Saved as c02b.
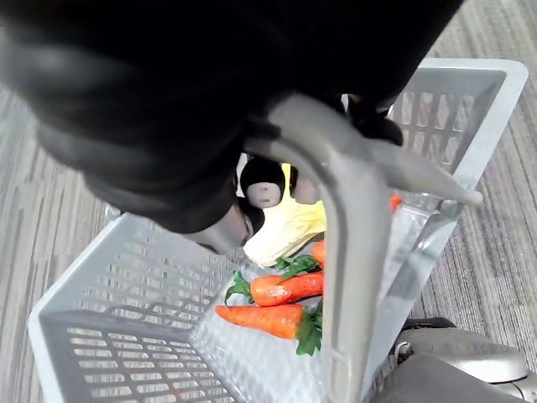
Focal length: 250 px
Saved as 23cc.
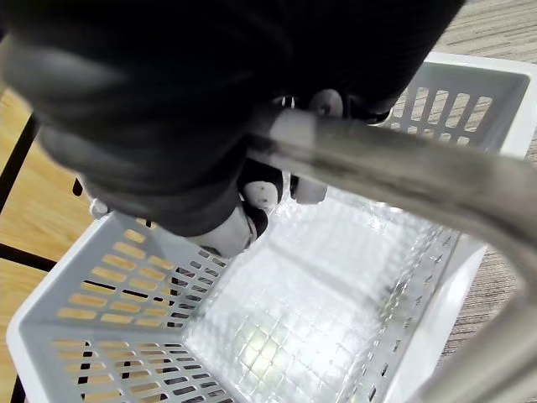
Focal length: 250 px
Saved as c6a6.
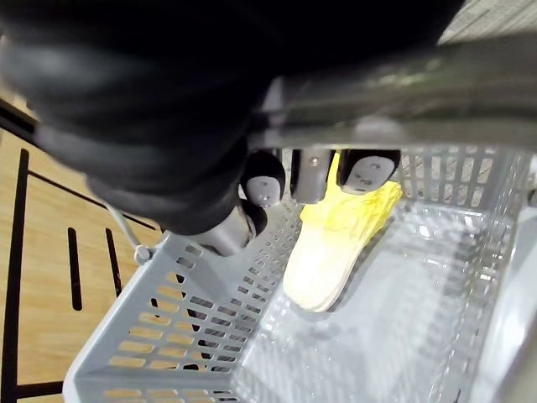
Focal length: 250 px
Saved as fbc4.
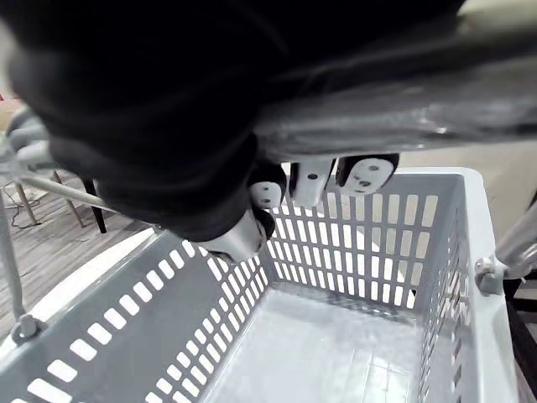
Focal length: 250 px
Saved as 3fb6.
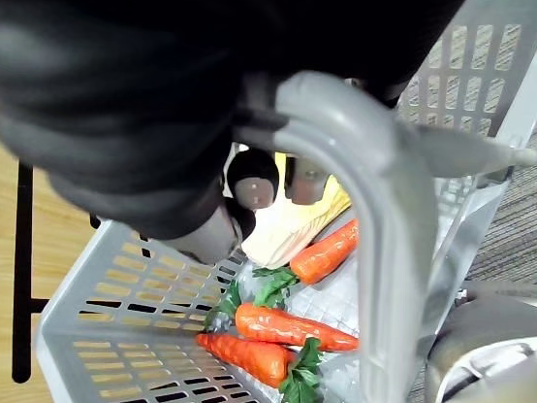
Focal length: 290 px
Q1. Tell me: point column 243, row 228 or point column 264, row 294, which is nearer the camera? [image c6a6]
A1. Point column 243, row 228.

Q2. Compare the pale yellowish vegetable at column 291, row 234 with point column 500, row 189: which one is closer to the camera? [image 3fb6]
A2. Point column 500, row 189.

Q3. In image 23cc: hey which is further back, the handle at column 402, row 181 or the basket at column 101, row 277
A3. The basket.

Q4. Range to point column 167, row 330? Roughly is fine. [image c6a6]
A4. 24cm.

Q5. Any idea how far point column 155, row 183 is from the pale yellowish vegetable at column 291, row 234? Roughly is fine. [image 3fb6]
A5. 28cm.

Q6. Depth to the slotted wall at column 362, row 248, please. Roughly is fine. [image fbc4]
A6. 29cm.

